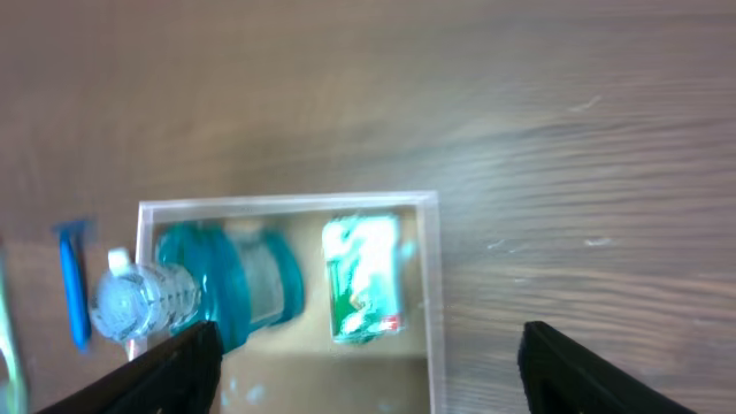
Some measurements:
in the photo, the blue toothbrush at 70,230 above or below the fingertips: above
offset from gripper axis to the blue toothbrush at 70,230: left 29 cm, down 10 cm
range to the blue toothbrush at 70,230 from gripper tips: 40 cm
